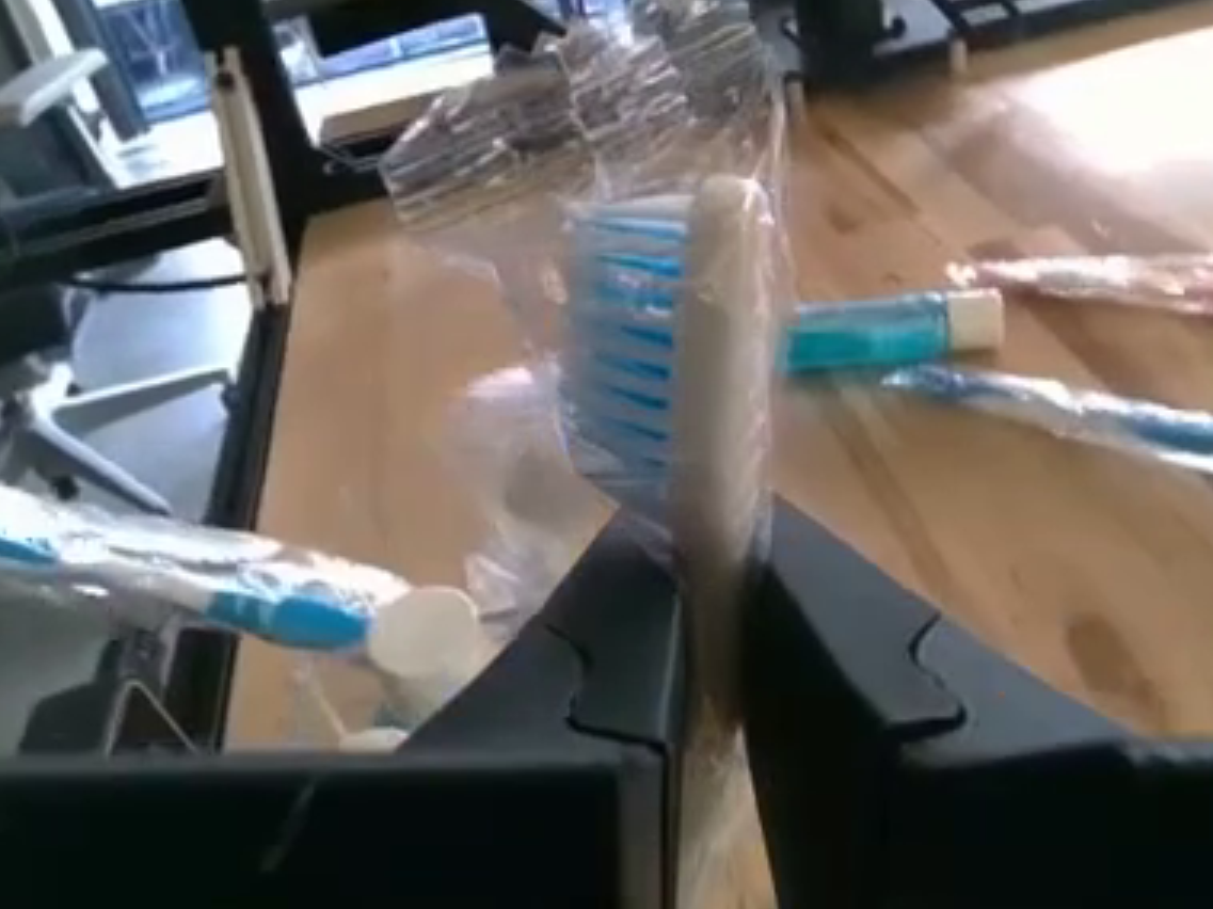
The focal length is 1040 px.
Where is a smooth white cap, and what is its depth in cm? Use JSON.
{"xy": [427, 644], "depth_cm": 19.6}
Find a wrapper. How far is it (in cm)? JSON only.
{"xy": [257, 574], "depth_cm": 21.5}
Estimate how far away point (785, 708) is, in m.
0.078
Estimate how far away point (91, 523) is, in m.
0.193
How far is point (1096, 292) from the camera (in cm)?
41.7
